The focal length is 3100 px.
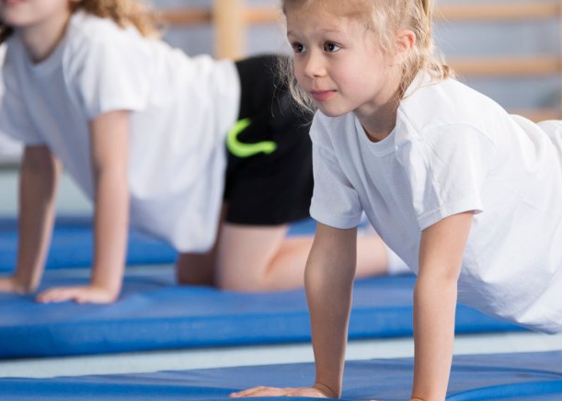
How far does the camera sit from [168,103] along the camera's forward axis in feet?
22.1

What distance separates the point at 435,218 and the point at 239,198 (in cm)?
279

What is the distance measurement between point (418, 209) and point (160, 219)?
2701mm

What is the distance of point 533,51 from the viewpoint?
14.7m

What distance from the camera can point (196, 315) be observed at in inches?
233

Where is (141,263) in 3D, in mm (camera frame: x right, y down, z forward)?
(-362, 163, 8045)

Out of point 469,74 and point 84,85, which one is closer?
point 84,85

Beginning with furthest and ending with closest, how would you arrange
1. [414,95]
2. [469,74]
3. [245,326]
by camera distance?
1. [469,74]
2. [245,326]
3. [414,95]

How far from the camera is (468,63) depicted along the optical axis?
14.5 metres

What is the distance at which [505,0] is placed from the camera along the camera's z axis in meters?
14.7

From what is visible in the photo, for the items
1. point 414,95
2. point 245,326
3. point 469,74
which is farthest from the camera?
point 469,74

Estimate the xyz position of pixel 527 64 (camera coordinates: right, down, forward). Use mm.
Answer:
(1145, -630, 14391)

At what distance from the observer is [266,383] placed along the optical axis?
4.72 meters

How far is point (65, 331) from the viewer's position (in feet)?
18.7

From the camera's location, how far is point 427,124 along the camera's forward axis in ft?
13.7

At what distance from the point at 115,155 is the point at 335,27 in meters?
2.11

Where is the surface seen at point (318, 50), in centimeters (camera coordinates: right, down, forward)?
(5, -20, 414)

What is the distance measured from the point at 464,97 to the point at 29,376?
3.73 ft

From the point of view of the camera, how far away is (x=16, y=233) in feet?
27.8

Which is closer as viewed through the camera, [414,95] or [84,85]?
[414,95]

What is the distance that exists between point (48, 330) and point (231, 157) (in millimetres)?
1354

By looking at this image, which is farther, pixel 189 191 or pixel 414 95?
pixel 189 191

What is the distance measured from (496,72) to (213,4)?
136 centimetres
